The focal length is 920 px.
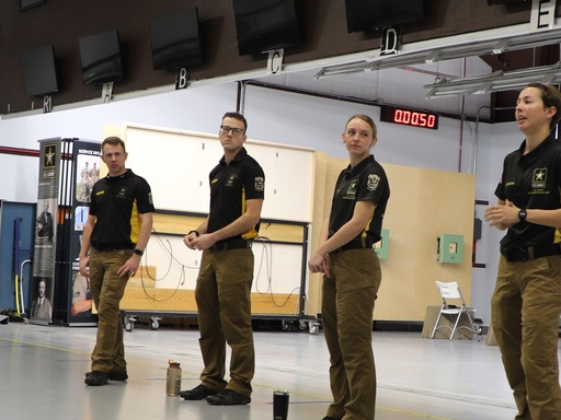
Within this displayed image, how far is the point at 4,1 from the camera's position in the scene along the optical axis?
10321 millimetres

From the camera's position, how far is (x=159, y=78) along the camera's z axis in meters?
8.22

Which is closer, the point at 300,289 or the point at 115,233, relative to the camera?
the point at 115,233

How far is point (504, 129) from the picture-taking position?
20795mm

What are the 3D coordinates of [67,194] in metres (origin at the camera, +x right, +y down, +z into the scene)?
(-3.03, -0.22, 13.14)

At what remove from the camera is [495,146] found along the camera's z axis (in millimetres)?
20953

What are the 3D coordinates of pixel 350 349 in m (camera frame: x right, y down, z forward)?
(0.37, 0.73, 4.79)

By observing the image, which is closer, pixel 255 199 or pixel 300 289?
pixel 255 199

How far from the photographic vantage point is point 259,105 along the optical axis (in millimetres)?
17366

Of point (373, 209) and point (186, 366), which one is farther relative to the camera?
point (186, 366)

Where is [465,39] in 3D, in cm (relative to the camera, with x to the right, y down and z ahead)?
(116, -107, 583)

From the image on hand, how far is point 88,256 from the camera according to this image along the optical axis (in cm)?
671

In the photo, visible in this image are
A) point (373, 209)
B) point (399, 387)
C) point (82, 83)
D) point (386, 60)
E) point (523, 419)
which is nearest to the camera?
point (523, 419)

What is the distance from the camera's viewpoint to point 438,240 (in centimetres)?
1721

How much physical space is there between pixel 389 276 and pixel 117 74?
362 inches

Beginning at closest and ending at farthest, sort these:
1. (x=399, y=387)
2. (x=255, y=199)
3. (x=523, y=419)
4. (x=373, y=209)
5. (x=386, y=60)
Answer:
(x=523, y=419)
(x=373, y=209)
(x=255, y=199)
(x=399, y=387)
(x=386, y=60)

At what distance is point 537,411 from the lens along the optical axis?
3698mm

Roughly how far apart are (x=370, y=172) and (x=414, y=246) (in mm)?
12241

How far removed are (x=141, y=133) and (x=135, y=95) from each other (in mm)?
5197

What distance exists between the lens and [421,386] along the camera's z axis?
7.72m

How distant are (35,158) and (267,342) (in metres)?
5.31

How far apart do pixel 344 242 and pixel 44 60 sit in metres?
5.63

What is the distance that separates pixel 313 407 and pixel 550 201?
2713 mm
